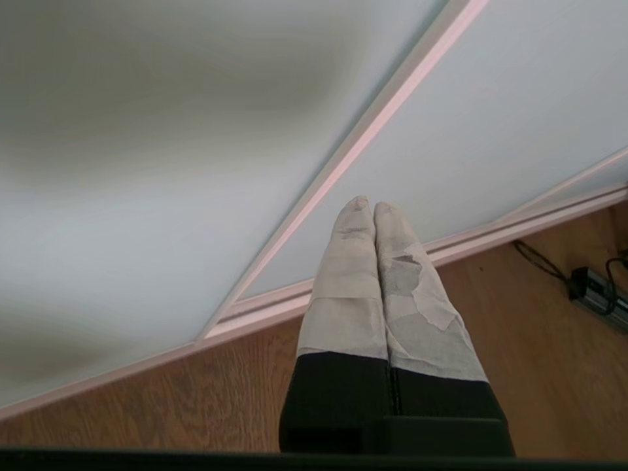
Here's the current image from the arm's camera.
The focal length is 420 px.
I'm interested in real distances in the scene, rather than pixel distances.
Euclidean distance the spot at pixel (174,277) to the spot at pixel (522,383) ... 98.9 cm
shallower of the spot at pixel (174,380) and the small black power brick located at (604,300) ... the spot at pixel (174,380)
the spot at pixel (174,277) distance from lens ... 39.7 cm
